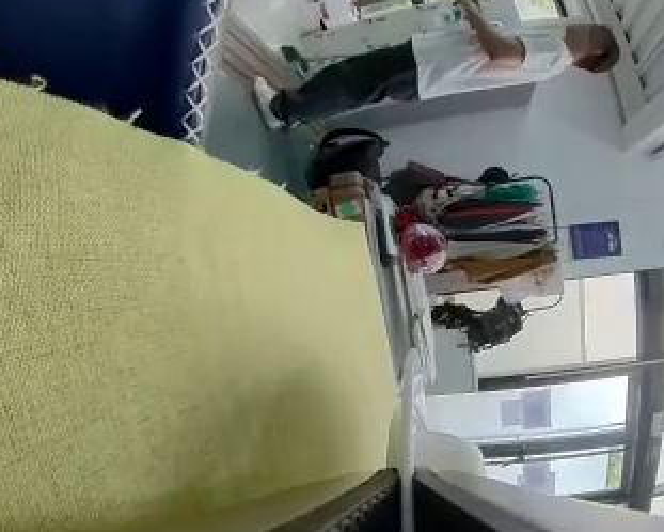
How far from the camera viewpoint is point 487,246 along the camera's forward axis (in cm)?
205.0

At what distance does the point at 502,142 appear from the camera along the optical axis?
2448mm

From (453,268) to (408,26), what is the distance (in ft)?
6.641

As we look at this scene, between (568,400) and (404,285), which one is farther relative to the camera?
(568,400)

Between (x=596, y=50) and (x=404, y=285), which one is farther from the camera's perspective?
(x=404, y=285)

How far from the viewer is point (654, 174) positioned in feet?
6.285

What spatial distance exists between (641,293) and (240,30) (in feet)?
12.309

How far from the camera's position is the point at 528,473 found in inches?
99.39

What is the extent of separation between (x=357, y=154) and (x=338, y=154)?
109 millimetres

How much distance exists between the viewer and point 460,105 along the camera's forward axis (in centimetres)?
244.7

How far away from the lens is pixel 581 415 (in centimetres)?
237.2

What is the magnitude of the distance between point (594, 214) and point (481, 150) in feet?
3.615

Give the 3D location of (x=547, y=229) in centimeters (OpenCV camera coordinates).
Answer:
(155.0, -31.0, 204.4)

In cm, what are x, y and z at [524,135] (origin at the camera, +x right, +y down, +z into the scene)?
(156.0, -115.7, 237.5)

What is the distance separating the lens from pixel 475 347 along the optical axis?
227.3 centimetres

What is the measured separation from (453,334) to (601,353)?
63.31 inches

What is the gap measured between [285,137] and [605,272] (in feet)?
8.588

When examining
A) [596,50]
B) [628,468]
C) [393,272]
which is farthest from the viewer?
[628,468]

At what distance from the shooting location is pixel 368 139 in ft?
5.963

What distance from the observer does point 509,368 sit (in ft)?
8.764

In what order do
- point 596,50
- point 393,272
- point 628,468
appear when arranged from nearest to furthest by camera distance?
point 596,50, point 393,272, point 628,468

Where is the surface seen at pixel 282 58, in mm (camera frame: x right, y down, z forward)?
(-405, -1542, 2294)

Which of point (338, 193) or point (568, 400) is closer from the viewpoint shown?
point (338, 193)
